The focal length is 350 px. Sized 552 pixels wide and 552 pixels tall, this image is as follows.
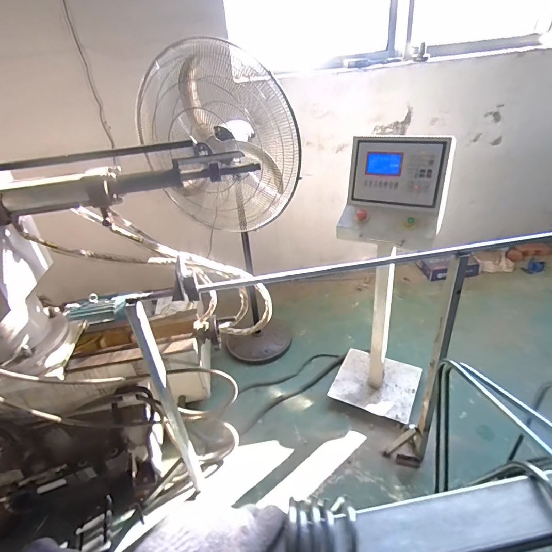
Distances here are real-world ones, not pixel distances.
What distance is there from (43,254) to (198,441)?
1.053 m

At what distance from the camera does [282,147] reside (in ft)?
4.541

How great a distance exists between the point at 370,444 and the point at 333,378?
0.390 meters

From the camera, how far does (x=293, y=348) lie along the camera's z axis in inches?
87.19

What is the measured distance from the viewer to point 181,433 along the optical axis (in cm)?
128.8

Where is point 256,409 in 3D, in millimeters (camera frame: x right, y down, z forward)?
(-102, 687, 1822)

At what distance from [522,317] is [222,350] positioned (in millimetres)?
1919

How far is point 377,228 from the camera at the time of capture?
1357 mm

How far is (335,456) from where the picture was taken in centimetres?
159.9

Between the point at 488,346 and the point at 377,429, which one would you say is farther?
the point at 488,346

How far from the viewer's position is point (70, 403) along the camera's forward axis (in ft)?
4.814

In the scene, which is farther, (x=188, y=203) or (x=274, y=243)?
(x=274, y=243)

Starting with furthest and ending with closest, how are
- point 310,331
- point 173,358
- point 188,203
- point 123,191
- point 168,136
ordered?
point 310,331 → point 188,203 → point 168,136 → point 173,358 → point 123,191

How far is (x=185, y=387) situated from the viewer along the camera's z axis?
1.782m

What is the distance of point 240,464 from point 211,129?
149.2cm

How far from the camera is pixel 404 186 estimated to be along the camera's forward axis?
1327mm

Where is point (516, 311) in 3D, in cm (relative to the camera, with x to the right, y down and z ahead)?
(157.2, 23.1, 231.6)

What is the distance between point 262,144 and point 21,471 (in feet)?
5.698

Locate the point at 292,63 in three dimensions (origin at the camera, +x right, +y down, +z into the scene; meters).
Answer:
(0.101, -1.276, 2.125)

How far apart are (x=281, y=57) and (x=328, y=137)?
55.1 centimetres

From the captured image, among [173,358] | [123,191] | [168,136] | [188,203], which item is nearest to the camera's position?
[123,191]

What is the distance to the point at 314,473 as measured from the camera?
5.081ft

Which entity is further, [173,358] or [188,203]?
[188,203]
